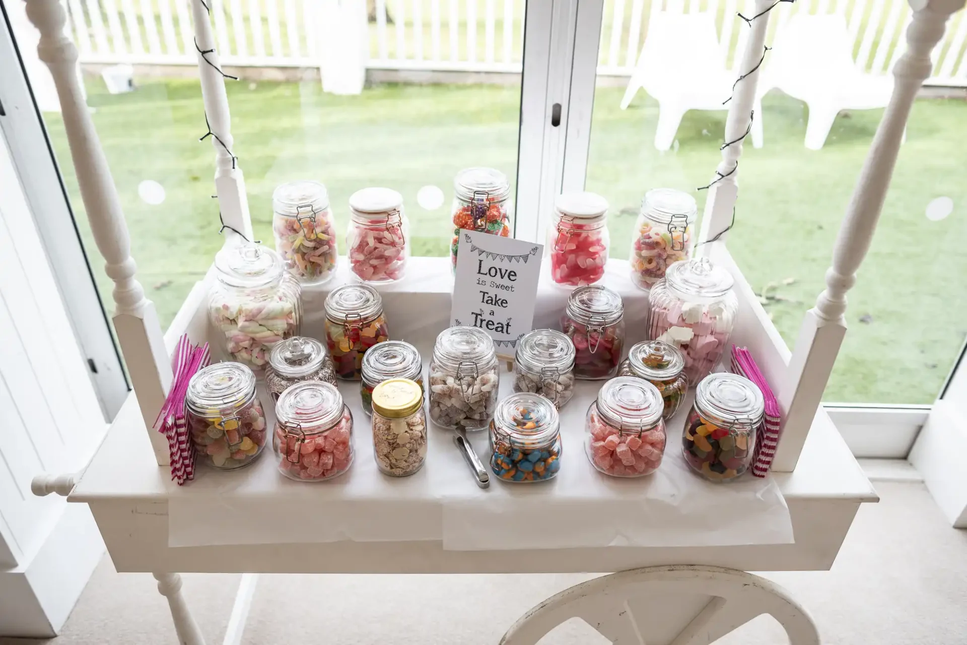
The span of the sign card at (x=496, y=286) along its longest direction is 0.6 ft.
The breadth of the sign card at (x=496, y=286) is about 0.4 ft.
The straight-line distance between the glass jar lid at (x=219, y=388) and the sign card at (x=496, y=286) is 1.5 ft.
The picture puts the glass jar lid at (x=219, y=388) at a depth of 4.8 ft.
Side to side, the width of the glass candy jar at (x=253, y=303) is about 0.5 ft.
